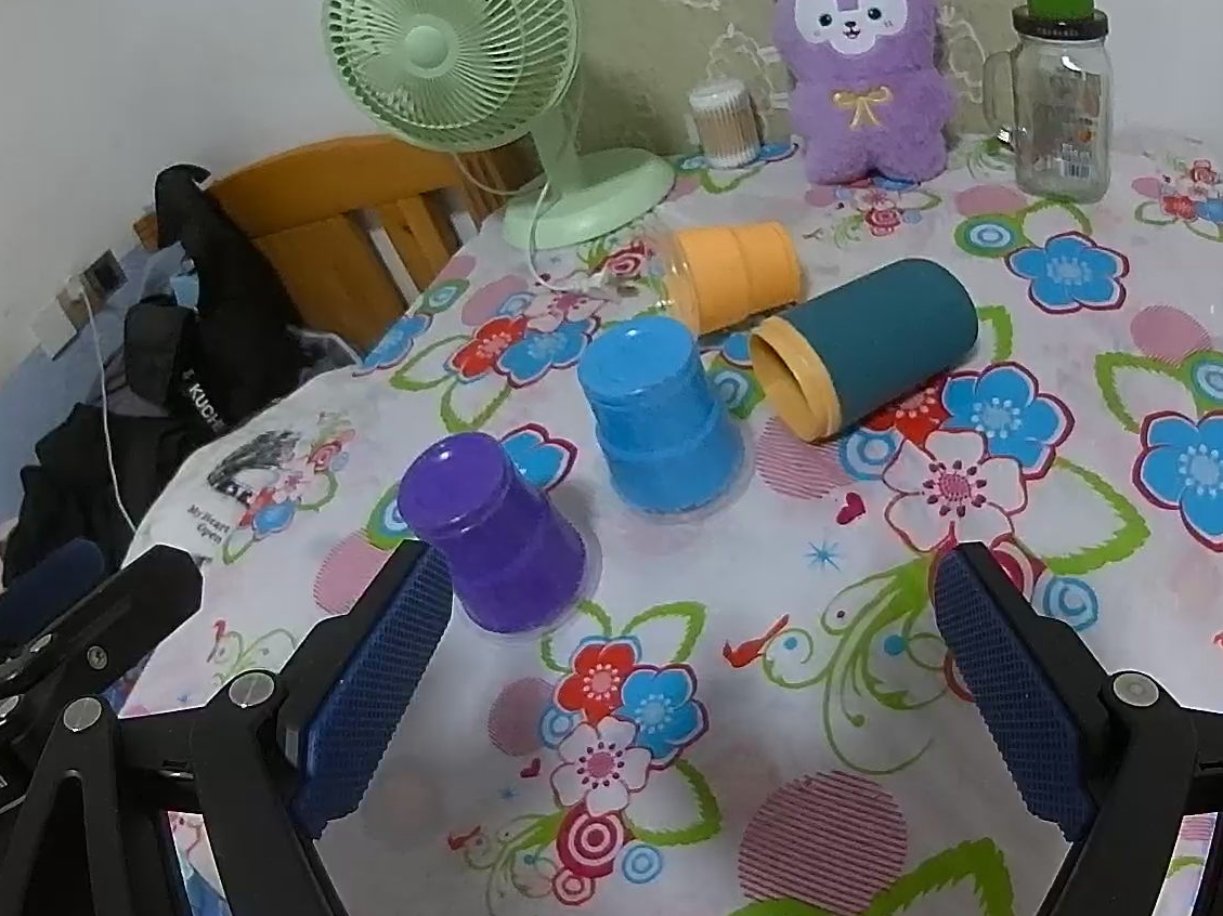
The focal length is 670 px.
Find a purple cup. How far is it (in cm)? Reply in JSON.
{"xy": [497, 537], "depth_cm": 25.6}
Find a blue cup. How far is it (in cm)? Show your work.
Location: (661, 424)
Edge pixels: (628, 319), (693, 510)
Size in the image = √((693 - 628)² + (510 - 319)²) = 202 px
Actual size ≈ 9.3 cm
Depth = focal length × actual size / size in the image = 670 × 9.3 / 202 = 30.8 cm
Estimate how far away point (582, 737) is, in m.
0.24
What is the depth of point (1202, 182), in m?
0.42
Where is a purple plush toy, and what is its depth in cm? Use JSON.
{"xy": [858, 51], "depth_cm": 46.5}
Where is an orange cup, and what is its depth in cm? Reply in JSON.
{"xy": [736, 275], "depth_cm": 37.9}
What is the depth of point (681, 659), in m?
0.26
